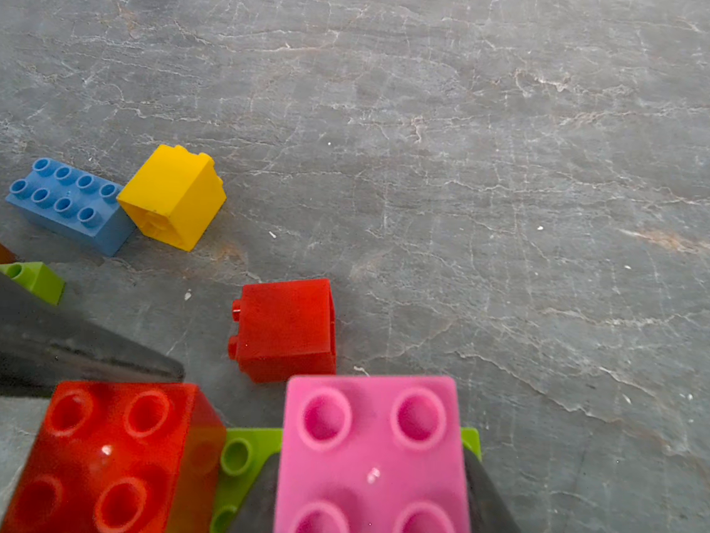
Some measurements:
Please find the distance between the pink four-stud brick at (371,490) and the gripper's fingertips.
2.9 cm
